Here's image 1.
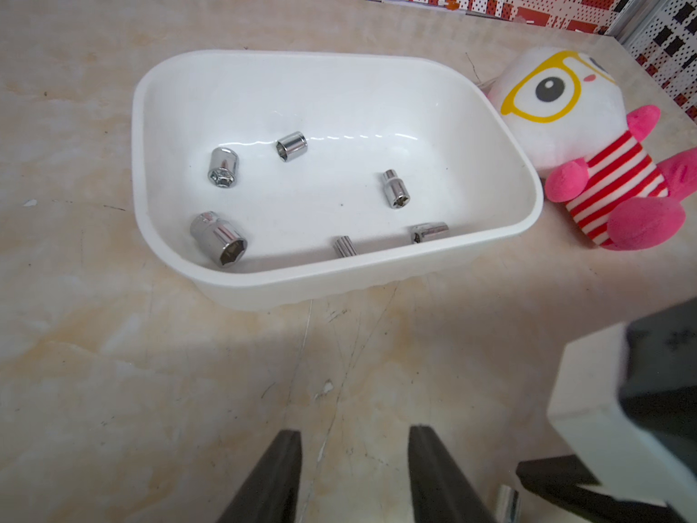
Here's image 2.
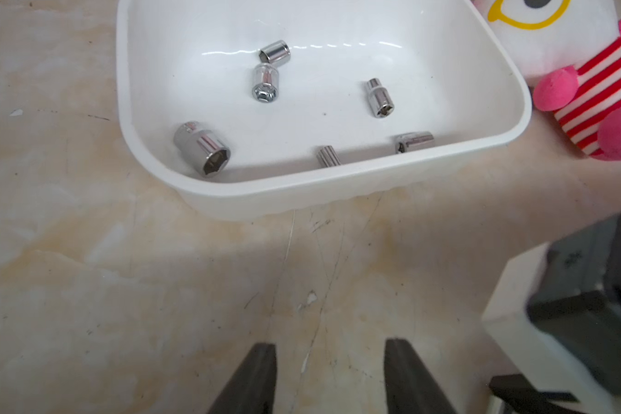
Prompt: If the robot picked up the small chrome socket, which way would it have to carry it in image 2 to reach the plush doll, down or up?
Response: Up.

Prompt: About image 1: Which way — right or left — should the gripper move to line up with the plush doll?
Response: Right.

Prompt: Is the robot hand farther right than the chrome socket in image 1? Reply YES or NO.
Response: YES.

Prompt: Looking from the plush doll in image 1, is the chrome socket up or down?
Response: Down.

